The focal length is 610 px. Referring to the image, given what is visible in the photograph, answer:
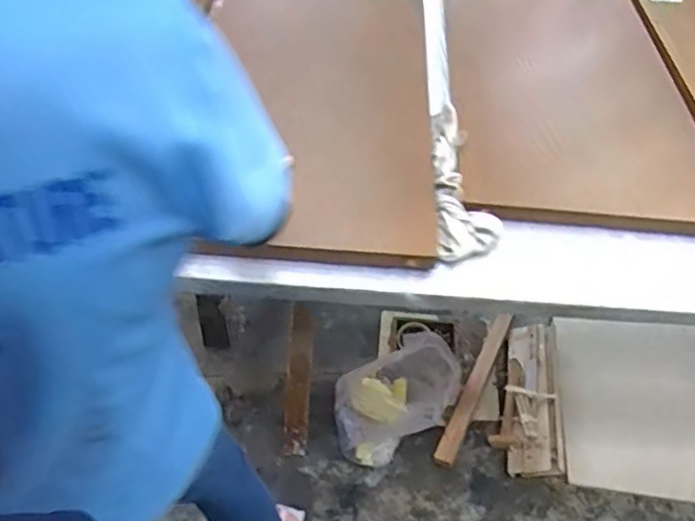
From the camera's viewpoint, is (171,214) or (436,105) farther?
(436,105)

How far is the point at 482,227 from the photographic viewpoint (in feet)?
2.787

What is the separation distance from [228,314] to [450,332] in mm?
623

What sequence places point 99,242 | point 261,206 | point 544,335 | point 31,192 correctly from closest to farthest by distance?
1. point 31,192
2. point 99,242
3. point 261,206
4. point 544,335

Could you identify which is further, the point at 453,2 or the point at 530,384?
the point at 453,2

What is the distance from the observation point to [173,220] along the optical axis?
31.1cm

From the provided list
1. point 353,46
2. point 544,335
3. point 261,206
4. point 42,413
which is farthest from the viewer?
point 544,335

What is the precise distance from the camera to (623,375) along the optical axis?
154.9cm

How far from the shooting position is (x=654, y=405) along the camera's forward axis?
1514 mm

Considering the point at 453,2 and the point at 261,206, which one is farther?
the point at 453,2

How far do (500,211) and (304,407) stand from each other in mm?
824

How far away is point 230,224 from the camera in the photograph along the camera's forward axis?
35.7 cm

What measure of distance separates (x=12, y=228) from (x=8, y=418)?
0.123 m

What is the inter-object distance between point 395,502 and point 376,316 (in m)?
0.507

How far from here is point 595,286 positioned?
0.896 meters

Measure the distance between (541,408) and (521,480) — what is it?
6.94 inches

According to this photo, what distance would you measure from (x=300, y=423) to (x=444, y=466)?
0.357m

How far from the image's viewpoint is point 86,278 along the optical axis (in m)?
0.296

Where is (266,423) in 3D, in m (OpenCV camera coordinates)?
(-0.196, 0.398, 1.499)

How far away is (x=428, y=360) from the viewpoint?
144.9 cm

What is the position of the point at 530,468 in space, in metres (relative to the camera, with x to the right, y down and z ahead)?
(0.423, 0.481, 1.424)

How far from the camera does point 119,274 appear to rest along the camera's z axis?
0.306 m

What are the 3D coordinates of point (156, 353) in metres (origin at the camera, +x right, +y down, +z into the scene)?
(-0.130, 0.064, 0.419)
